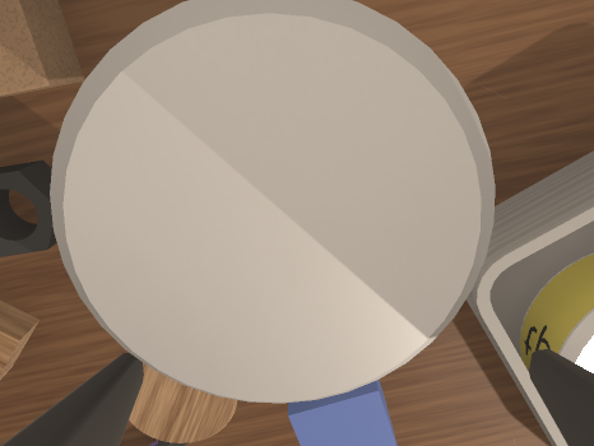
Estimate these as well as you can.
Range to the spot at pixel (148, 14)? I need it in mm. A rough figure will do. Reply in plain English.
The spot at pixel (148, 14) lies at roughly 157 mm from the camera.
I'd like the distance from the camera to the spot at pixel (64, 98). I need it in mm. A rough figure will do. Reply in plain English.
The distance from the camera to the spot at pixel (64, 98) is 168 mm.
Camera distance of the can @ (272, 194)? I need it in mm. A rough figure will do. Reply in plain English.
The depth of the can @ (272, 194) is 68 mm.
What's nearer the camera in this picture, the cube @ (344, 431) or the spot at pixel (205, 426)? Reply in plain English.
The nearer to the camera, of the cube @ (344, 431) and the spot at pixel (205, 426), is the spot at pixel (205, 426).
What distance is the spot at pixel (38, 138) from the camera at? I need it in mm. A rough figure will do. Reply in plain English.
The distance from the camera to the spot at pixel (38, 138) is 173 mm.
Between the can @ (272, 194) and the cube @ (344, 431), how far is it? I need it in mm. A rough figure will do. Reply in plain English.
In the real scene, the cube @ (344, 431) and the can @ (272, 194) are separated by 146 mm, point to point.
